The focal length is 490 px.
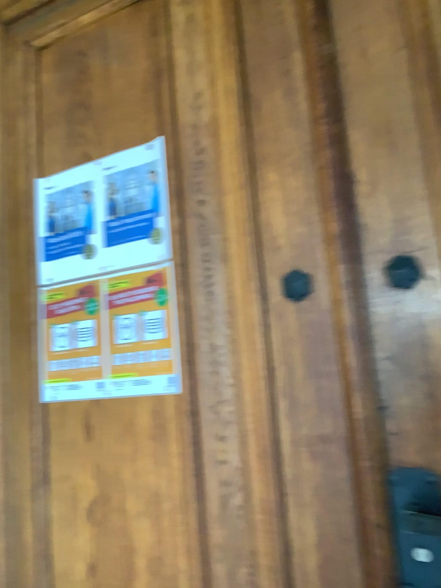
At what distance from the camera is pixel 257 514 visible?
38.4 inches

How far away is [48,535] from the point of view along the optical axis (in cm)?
122

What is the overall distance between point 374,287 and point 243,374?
315mm

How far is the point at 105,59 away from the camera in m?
1.30

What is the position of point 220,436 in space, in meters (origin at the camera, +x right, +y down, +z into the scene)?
(0.00, 0.31, 1.02)

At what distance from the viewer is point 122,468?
113 cm

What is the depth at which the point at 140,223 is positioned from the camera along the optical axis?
3.88ft

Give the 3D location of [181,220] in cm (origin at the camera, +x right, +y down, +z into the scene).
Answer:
(-9, -15, 111)

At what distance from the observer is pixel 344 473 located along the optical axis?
90cm

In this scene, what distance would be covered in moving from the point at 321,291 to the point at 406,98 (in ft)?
1.31

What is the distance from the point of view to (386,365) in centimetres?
89

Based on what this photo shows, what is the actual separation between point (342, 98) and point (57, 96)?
82 centimetres

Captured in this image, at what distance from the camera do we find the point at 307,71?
102cm

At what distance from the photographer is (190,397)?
1044 mm

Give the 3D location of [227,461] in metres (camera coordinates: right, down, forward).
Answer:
(0.02, 0.36, 1.01)

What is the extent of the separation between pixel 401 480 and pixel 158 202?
777 mm

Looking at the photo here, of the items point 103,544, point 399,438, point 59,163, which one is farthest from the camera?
point 59,163

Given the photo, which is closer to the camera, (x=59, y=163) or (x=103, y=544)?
(x=103, y=544)

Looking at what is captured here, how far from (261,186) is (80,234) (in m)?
0.51

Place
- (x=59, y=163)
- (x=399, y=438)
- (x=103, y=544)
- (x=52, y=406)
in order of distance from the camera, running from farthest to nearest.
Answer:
(x=59, y=163) > (x=52, y=406) > (x=103, y=544) > (x=399, y=438)

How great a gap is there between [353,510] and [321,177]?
24.8 inches

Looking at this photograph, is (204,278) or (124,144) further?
(124,144)

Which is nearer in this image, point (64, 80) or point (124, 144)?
point (124, 144)
